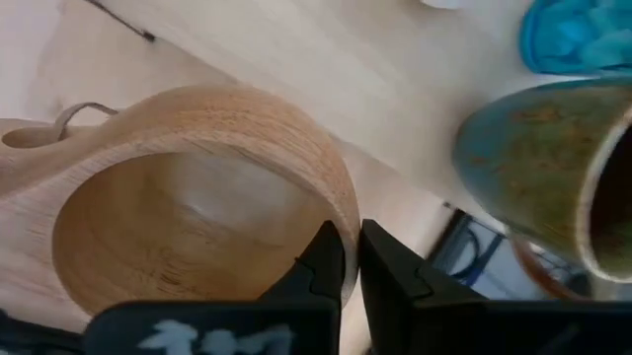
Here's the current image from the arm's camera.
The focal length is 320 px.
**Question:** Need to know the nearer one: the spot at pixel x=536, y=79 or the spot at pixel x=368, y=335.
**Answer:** spot at pixel x=536, y=79

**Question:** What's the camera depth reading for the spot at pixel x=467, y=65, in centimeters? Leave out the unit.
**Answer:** 23.6

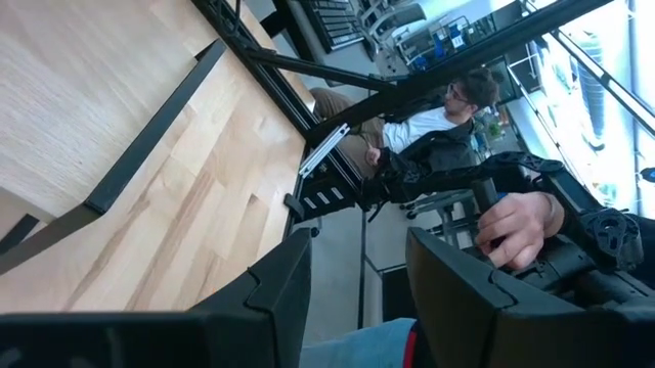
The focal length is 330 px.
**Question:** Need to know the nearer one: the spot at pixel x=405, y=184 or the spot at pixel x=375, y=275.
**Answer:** spot at pixel x=405, y=184

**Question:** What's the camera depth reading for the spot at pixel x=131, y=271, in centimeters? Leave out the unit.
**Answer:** 33.8

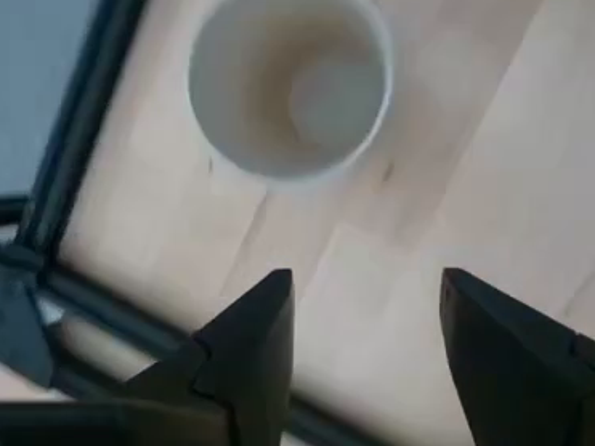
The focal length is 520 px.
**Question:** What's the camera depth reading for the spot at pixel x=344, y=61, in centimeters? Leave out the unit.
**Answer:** 29.1

